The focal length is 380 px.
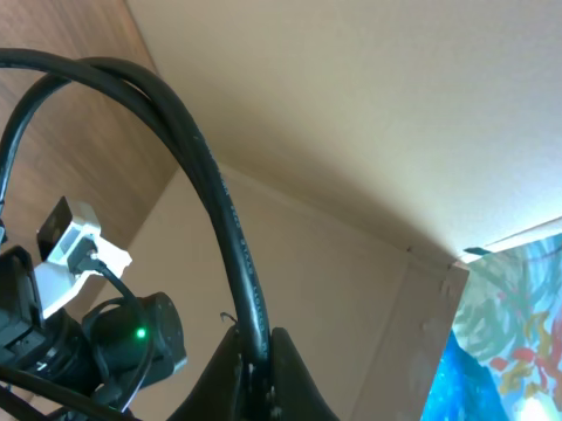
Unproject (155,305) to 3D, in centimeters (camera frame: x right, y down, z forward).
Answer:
(-10.4, 7.9, 30.8)

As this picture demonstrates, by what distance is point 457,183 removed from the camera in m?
0.62

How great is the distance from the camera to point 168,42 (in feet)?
2.04

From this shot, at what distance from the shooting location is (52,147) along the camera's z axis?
0.56m

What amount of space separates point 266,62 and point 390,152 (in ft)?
0.80

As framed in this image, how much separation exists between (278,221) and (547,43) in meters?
0.66

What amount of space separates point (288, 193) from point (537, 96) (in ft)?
2.00

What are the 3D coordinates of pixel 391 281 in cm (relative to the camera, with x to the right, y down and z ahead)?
(25.8, 16.6, 90.6)

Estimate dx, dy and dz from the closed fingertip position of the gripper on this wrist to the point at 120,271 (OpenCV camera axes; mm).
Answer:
(-117, 13, 190)

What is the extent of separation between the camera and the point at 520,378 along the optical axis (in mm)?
2208

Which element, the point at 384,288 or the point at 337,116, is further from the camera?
the point at 384,288

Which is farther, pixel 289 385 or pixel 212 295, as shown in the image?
pixel 212 295

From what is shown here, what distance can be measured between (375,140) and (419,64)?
7.04 inches

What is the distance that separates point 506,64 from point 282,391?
448mm

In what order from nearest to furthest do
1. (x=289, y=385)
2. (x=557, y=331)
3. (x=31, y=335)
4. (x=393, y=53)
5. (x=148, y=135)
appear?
(x=289, y=385)
(x=31, y=335)
(x=393, y=53)
(x=148, y=135)
(x=557, y=331)

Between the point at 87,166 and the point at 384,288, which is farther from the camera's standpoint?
the point at 384,288

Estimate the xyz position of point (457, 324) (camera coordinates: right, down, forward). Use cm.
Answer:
(104.8, 68.2, 231.4)

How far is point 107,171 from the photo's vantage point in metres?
0.72

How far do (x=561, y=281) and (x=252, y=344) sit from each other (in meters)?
2.86

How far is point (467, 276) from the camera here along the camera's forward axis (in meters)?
0.91

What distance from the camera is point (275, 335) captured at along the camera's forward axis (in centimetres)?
8.5

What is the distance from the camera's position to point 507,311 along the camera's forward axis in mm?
2323

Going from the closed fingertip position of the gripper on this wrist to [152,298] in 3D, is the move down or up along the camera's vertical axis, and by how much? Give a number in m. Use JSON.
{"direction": "down", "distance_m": 0.040}

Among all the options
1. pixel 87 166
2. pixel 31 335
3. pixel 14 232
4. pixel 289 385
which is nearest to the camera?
pixel 289 385

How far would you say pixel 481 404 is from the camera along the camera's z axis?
2176mm

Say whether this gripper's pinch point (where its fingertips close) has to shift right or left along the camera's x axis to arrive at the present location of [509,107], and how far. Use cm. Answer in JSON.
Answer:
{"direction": "right", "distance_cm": 26.7}

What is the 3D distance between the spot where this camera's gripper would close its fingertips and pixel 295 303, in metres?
0.81
